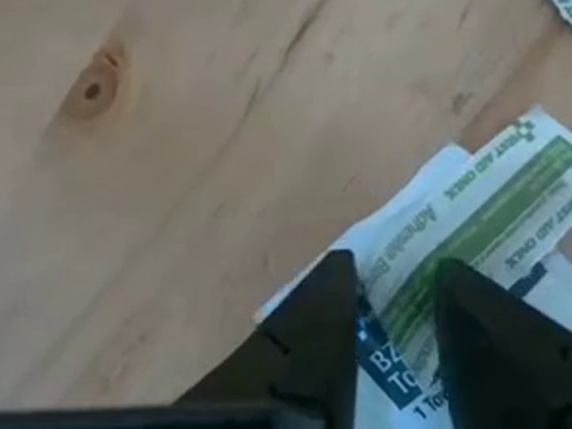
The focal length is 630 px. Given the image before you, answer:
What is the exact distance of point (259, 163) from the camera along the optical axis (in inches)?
4.59

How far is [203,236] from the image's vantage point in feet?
0.38

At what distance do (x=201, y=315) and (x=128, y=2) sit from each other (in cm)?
6.0

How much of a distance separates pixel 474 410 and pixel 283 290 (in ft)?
0.14

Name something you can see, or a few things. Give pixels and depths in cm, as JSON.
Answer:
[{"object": "blue-printed white packet", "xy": [389, 383], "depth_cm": 11.1}, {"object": "green-striped strip", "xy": [495, 209], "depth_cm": 11.3}]

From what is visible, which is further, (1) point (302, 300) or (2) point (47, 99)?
(2) point (47, 99)

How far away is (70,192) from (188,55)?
0.109 feet

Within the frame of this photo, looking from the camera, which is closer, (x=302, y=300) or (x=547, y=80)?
(x=302, y=300)

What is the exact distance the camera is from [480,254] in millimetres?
112

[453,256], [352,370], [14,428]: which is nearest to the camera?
[14,428]

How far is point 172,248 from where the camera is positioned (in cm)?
11.7

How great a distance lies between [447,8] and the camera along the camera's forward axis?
116 mm

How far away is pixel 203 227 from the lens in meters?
0.12

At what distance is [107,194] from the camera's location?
0.386ft

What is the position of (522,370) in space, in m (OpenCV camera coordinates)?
(0.026, 0.017, 0.066)

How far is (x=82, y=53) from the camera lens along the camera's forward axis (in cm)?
11.9

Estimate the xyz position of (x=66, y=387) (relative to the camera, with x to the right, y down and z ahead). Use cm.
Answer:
(-3.8, 3.0, 11.6)
